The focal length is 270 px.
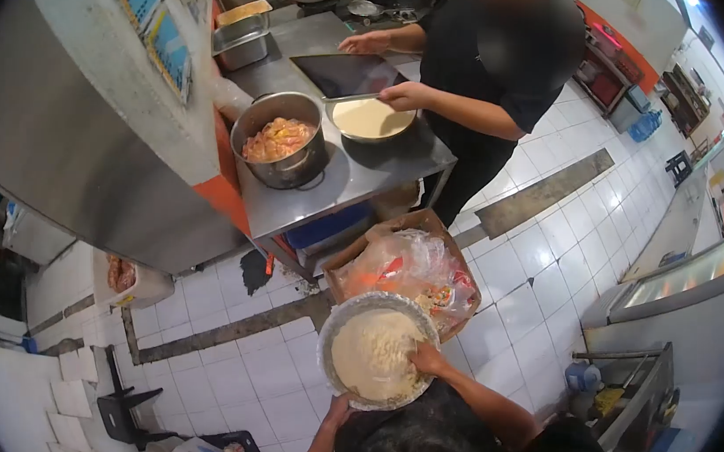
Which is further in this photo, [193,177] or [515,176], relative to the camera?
[515,176]

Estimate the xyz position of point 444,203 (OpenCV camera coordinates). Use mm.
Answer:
(342, -92, 1080)

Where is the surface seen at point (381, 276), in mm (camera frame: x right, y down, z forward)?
(63, 162, 859)

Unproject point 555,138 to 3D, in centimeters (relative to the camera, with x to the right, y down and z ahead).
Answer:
(180.5, -80.6, 193.7)

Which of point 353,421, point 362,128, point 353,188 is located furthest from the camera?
point 362,128

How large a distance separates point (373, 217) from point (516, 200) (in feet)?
3.851

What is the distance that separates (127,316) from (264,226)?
1.829 metres

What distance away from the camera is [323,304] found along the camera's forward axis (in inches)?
59.34

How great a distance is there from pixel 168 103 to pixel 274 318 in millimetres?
1327

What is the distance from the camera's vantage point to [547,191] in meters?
1.790

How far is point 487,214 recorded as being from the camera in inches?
67.66

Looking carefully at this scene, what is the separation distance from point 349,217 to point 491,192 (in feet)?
3.483

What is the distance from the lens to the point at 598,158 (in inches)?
75.76

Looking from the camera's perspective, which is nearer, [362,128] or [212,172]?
[212,172]

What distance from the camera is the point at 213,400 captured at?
1232 millimetres

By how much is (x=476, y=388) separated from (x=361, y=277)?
20.26 inches

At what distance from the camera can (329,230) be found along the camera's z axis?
4.217ft

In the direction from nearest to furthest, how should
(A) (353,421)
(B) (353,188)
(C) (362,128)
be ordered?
(A) (353,421) → (B) (353,188) → (C) (362,128)

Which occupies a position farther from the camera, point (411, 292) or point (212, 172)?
point (411, 292)

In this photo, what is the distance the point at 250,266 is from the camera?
1572 mm

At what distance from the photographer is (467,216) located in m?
1.666

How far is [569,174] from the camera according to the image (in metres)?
1.847

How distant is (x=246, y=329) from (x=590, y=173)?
309.4cm
